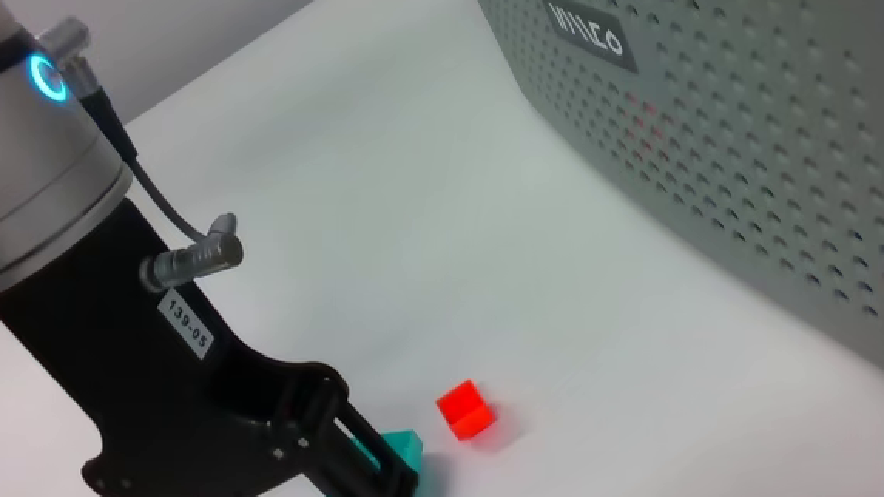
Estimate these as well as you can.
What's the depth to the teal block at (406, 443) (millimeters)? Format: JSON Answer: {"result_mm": 334}
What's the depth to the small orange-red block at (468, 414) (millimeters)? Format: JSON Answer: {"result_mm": 331}
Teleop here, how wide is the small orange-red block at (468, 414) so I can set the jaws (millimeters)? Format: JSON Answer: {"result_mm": 15}
